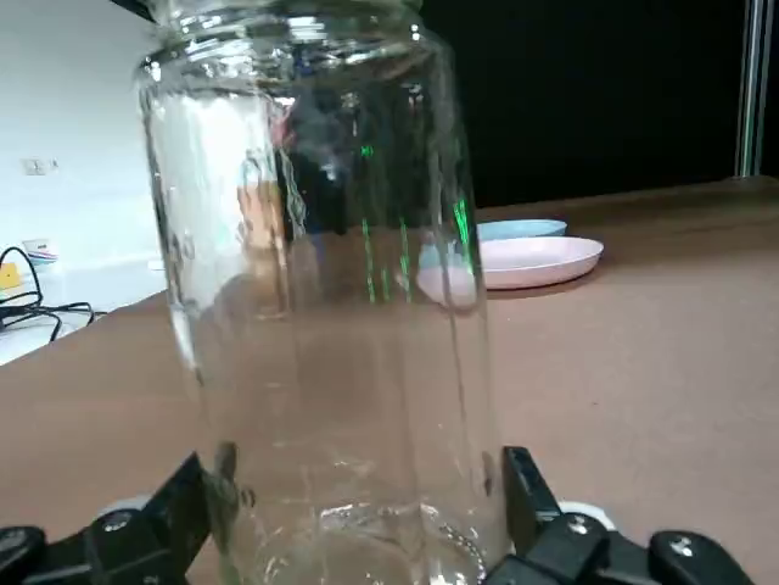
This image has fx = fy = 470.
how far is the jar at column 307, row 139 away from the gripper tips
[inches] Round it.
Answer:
Approximately 4 in.
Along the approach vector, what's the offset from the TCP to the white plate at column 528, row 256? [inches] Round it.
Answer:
Approximately 16 in.
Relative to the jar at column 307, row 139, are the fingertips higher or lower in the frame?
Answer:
Lower.
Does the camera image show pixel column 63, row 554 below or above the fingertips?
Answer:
Below.
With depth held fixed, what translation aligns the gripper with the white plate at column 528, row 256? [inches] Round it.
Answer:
Right by 6 in, then up by 2 in.
